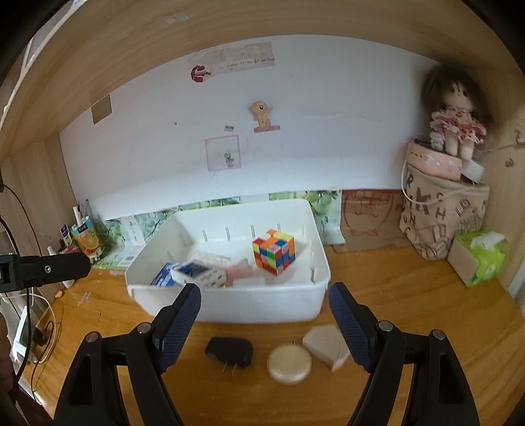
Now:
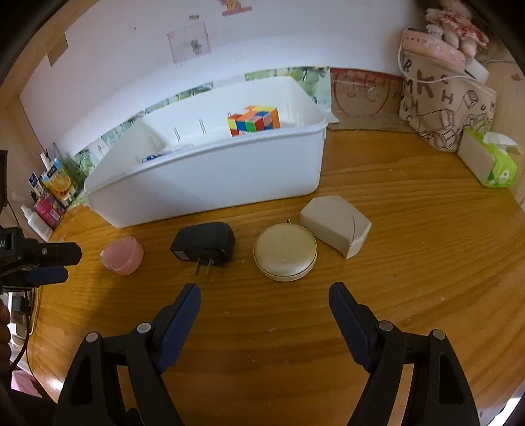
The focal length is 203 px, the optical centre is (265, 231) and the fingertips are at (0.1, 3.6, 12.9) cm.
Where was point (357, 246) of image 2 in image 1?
[340, 363]
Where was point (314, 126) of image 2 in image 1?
[319, 284]
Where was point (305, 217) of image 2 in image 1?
[305, 342]
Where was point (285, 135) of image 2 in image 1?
[297, 290]
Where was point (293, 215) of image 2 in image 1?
[297, 336]
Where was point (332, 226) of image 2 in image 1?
[323, 351]
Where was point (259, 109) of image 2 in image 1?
[279, 236]
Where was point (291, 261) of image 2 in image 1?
[292, 372]
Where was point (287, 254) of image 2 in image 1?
[290, 367]
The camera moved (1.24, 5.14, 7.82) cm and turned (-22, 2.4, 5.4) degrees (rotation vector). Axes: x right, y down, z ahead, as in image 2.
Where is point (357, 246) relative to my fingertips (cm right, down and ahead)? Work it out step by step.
Same point in image 1: (340, 363)
Lens distortion: too large to triangulate
Depth ≈ 15.3 cm
Right of the camera ≈ 7.5 cm
Down from the camera ≈ 1.2 cm
Offset = (right, down, depth) - fingertips = (7.5, 1.2, 15.3) - (0.1, 3.6, 12.9) = (7.4, -2.4, 2.4) cm
Between the fingers? no
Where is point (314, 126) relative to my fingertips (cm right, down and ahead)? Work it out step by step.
Same point in image 1: (319, 284)
Lens distortion: too large to triangulate
Depth ≈ 14.1 cm
Right of the camera ≈ 3.9 cm
Down from the camera ≈ -8.3 cm
Offset = (right, down, depth) - fingertips = (3.9, -8.3, 14.1) - (0.1, 3.6, 12.9) = (3.8, -11.9, 1.2) cm
Between the fingers? no
